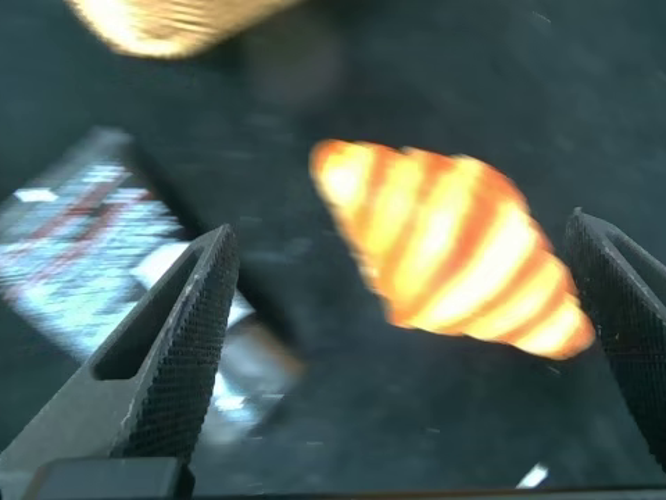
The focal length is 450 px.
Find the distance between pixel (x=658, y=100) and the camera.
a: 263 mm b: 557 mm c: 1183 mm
a: 263 mm
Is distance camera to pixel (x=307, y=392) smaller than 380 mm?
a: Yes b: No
a: Yes
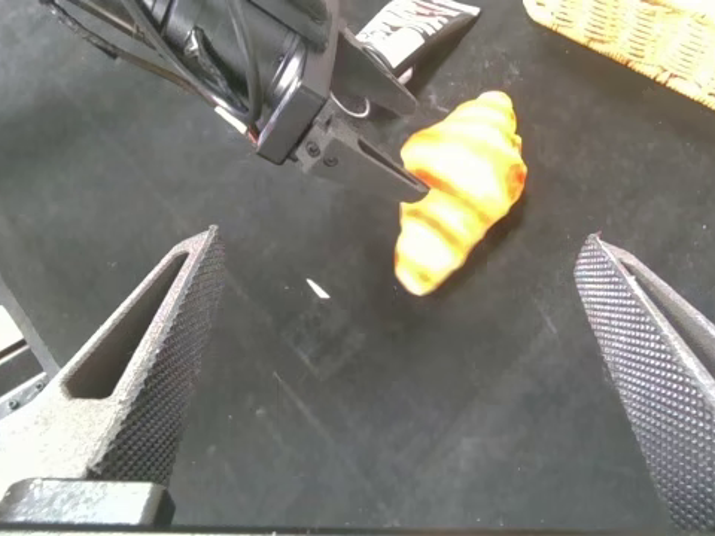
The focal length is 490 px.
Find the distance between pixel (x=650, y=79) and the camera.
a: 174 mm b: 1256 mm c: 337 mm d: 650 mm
c: 337 mm
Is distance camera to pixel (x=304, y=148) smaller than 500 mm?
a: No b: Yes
b: Yes
